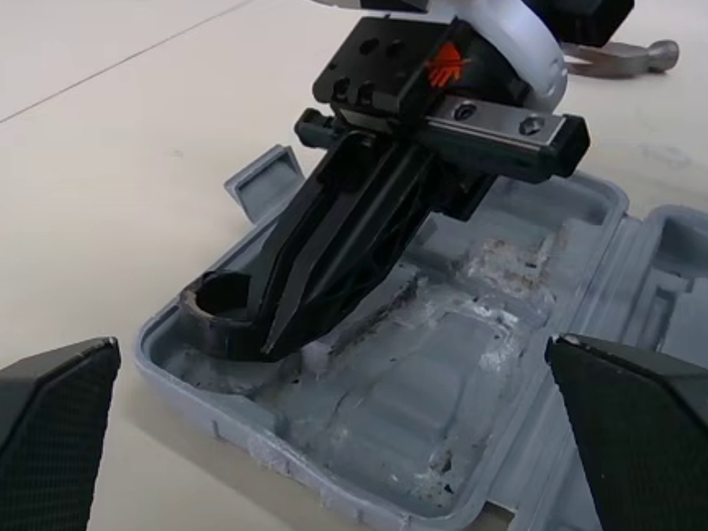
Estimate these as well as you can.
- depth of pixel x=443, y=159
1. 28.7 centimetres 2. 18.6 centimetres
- 2. 18.6 centimetres
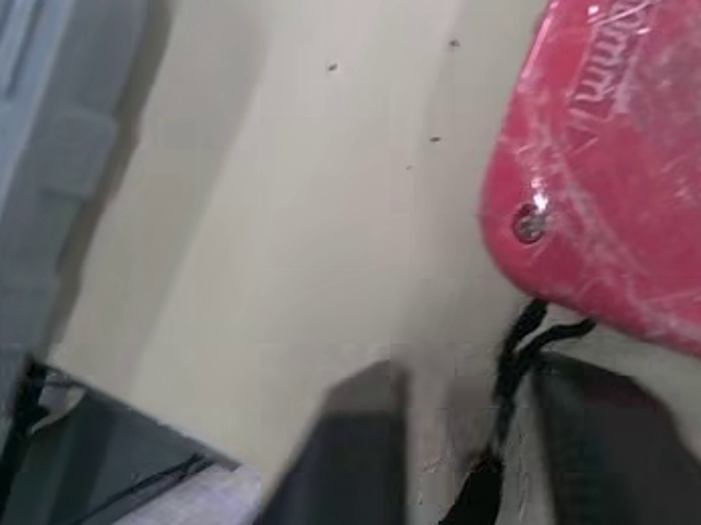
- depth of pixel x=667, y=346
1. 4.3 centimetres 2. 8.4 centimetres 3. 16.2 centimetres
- 2. 8.4 centimetres
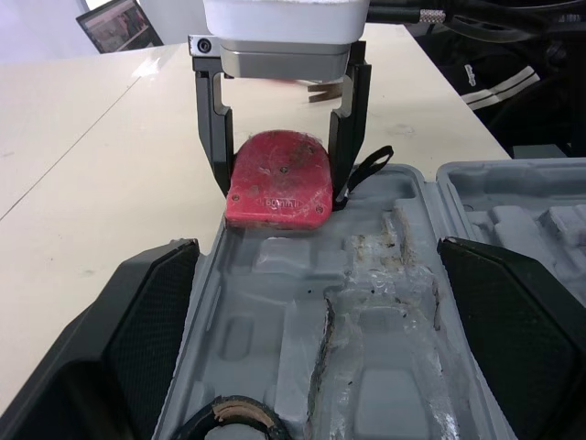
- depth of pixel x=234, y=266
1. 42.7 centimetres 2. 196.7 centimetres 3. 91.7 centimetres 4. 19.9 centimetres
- 4. 19.9 centimetres
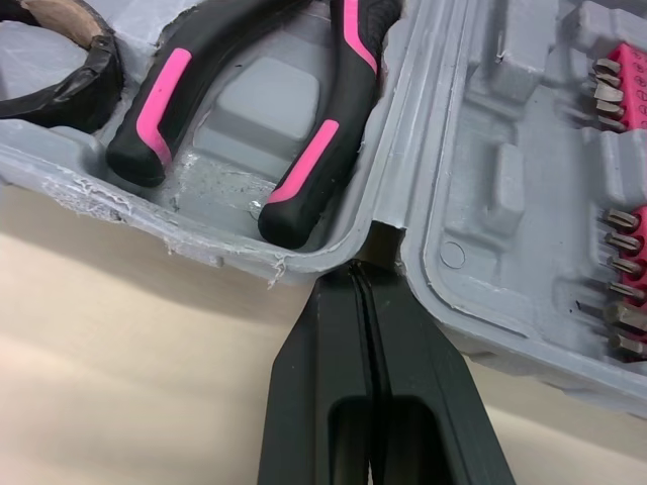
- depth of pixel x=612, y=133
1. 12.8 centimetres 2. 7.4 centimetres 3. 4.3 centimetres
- 1. 12.8 centimetres
